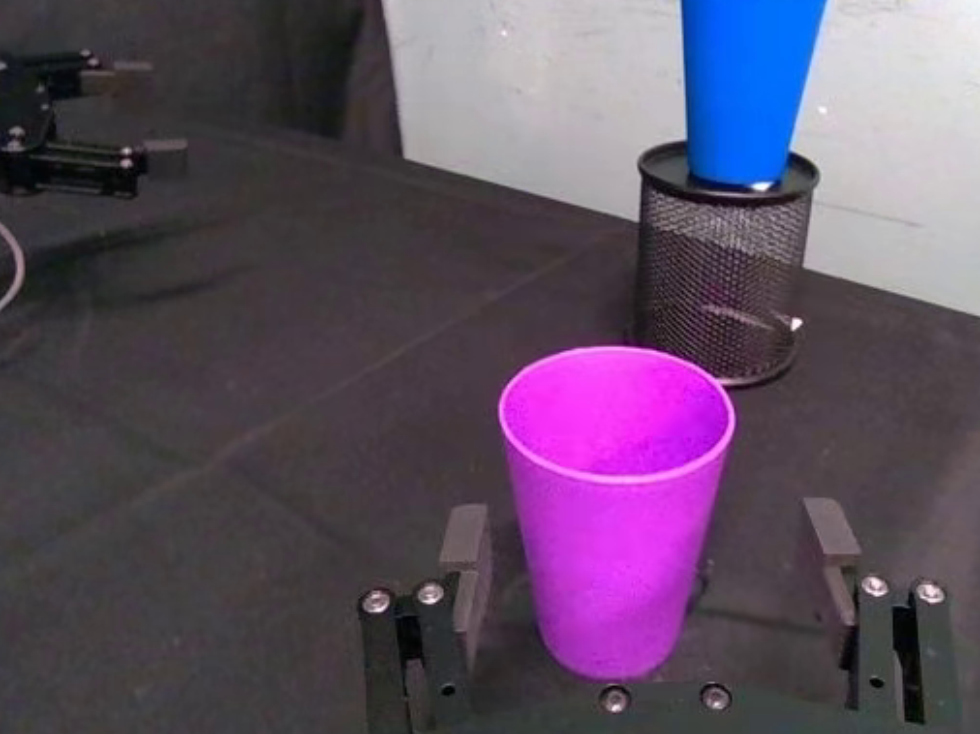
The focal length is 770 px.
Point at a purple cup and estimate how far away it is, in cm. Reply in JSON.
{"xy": [618, 434], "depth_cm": 24.3}
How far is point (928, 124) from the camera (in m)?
0.670
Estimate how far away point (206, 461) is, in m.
0.303
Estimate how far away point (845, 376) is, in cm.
37.6
